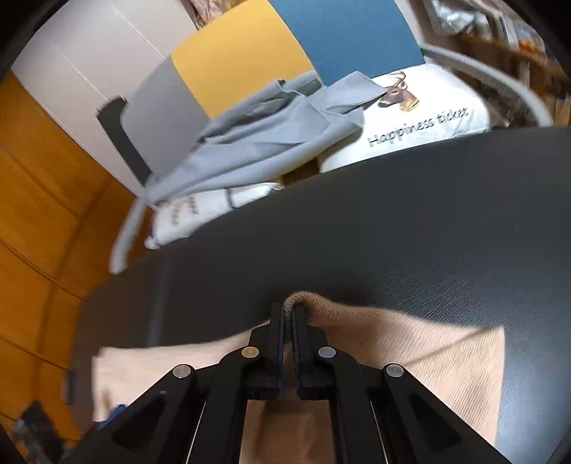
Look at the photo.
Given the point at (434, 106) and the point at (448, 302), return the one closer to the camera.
The point at (448, 302)
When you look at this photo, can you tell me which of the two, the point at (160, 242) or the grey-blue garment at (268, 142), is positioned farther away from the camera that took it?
The point at (160, 242)
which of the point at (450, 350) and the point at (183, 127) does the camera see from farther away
The point at (183, 127)
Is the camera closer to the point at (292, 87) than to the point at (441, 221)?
Nope
